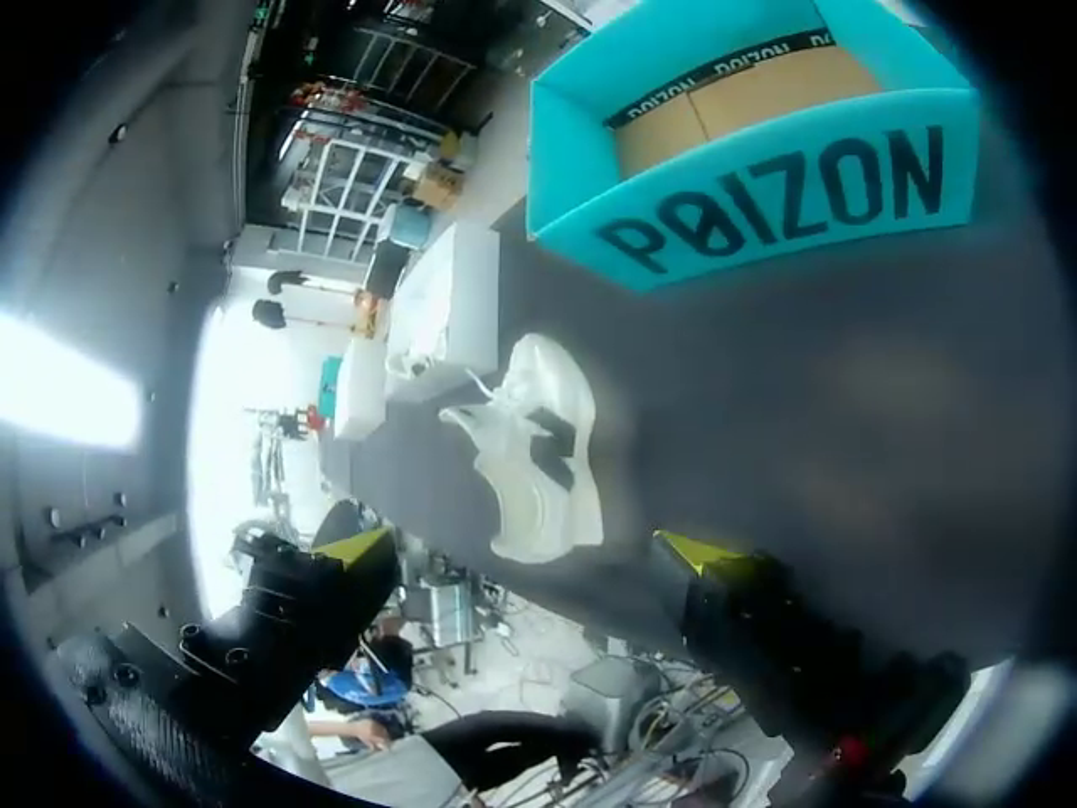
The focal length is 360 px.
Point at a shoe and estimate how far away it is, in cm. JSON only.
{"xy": [529, 433], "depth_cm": 39.0}
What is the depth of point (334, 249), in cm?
402.3
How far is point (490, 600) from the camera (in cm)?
186.5
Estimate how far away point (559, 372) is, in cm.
42.5
